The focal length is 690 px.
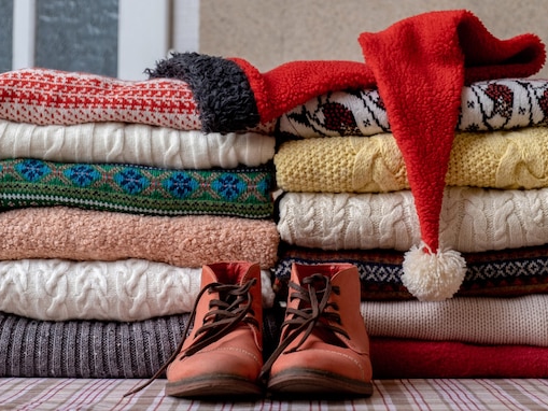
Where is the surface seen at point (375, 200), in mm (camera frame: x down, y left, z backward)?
(-6, -125, -847)

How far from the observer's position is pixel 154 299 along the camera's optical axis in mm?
842

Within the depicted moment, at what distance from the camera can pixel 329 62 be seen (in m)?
0.87

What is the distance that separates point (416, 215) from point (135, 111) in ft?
1.21

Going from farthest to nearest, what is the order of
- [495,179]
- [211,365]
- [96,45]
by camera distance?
[96,45], [495,179], [211,365]

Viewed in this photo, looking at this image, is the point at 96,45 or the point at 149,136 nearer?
the point at 149,136

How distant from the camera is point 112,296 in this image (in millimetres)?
843

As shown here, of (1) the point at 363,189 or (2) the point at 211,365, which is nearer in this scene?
(2) the point at 211,365

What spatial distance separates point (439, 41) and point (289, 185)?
0.26 m

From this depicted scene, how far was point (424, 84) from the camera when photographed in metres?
0.83

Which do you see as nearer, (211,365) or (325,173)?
(211,365)

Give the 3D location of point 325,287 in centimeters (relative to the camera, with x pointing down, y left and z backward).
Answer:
(9, -6, -76)

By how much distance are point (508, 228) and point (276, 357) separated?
33 centimetres

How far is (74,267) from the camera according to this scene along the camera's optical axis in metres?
0.86

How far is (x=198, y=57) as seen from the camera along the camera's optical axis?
0.86 metres

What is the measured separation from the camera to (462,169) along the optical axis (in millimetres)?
824

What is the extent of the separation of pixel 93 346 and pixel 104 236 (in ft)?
0.44

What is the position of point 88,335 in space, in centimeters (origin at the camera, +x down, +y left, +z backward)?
(16, 23, -85)

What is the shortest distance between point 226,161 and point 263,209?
2.9 inches

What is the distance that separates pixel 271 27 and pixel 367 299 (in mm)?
536

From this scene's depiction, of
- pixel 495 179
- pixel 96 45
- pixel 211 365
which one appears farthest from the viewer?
pixel 96 45

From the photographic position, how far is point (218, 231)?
84cm

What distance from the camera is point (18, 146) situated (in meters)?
0.86
